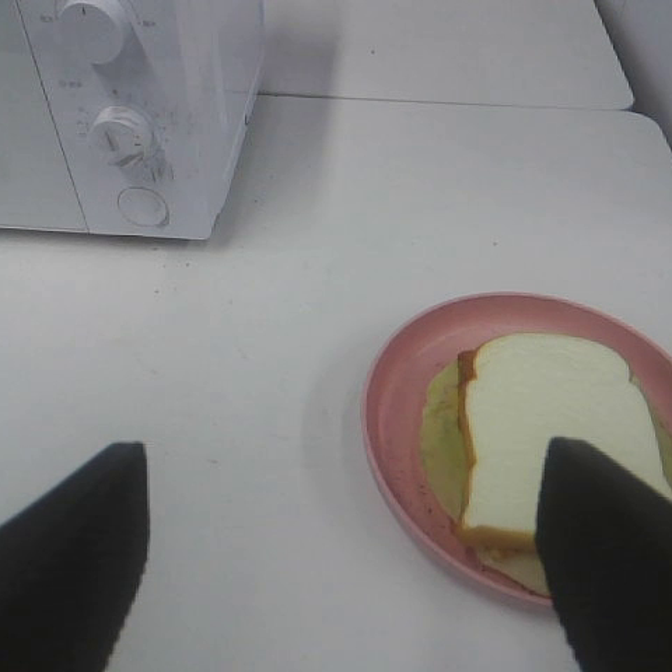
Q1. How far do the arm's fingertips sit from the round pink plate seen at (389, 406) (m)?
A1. 0.320 meters

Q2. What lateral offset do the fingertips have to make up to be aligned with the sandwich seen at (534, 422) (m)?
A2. 0.110 meters right

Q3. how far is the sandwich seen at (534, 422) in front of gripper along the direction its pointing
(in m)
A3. 0.235 meters

